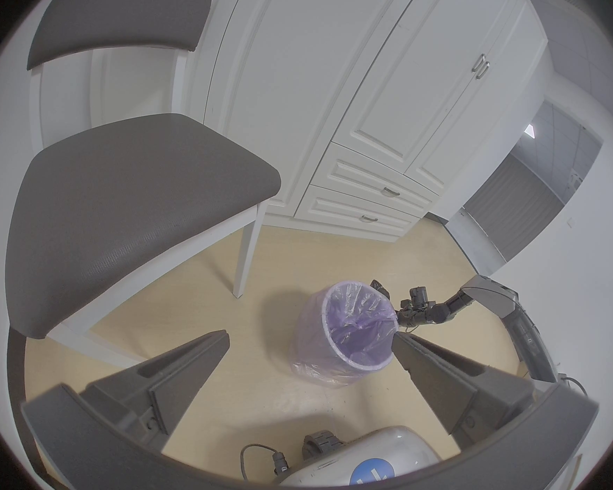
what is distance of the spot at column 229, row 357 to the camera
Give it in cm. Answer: 43.2
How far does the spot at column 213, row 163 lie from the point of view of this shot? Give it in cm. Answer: 22.6
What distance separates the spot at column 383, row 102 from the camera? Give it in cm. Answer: 47.0
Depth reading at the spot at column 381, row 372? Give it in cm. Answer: 56.0
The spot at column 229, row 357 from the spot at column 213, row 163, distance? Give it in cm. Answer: 48.3
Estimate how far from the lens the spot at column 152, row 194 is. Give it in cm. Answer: 15.3
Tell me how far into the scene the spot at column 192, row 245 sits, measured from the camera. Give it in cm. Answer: 21.1
